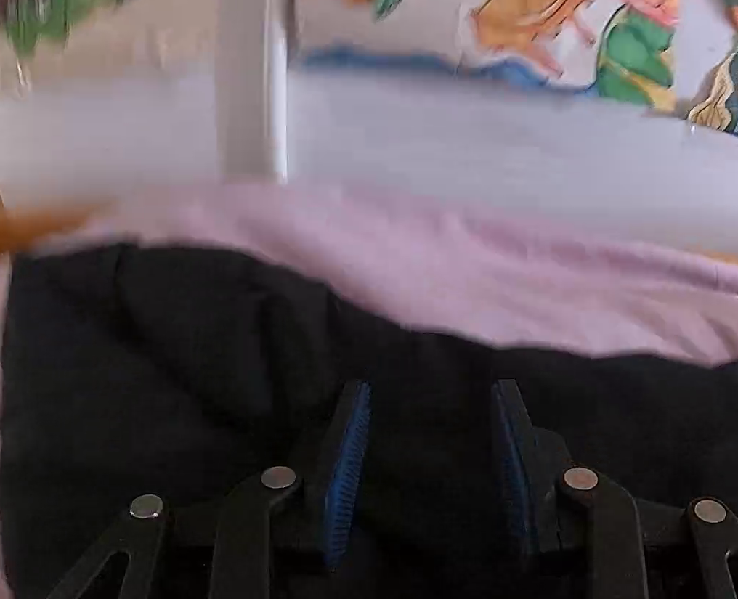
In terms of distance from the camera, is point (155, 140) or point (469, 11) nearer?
point (469, 11)

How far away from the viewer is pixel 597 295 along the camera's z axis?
7.76 inches

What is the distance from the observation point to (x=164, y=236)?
0.188 meters

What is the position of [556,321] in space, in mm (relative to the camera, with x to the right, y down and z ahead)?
(80, 10, 178)

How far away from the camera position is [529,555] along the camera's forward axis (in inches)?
2.45

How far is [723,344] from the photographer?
0.589ft

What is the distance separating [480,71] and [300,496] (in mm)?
254

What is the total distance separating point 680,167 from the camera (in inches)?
10.67

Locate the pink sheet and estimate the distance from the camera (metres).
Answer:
(532, 267), 0.210 metres

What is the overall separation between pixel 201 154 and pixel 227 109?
4.0 centimetres

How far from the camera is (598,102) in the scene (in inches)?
9.79

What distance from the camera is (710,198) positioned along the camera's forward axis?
0.284 m

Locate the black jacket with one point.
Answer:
(190, 369)

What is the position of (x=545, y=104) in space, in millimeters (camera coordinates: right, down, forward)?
(113, -128, 254)

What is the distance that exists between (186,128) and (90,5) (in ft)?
0.426

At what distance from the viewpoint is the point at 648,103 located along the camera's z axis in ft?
0.795

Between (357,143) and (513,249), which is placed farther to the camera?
(357,143)

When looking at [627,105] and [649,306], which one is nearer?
[649,306]

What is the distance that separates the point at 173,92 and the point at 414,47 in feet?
0.549
